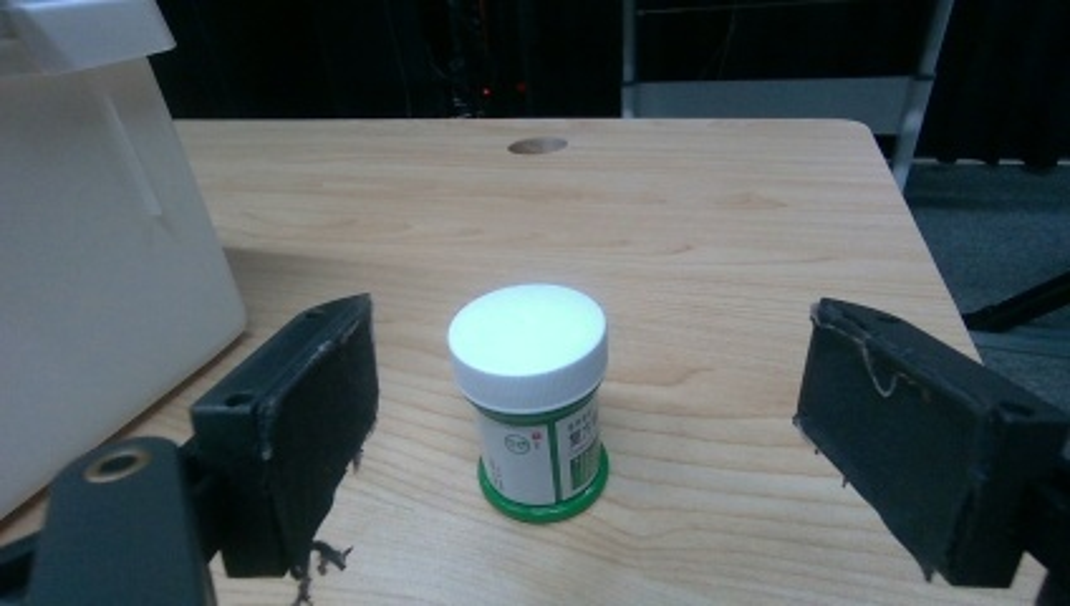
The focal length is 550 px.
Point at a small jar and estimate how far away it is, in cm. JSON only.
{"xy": [528, 352], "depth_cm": 13.4}
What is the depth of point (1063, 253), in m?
1.341
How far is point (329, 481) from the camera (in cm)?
7.8
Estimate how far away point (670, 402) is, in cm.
18.9
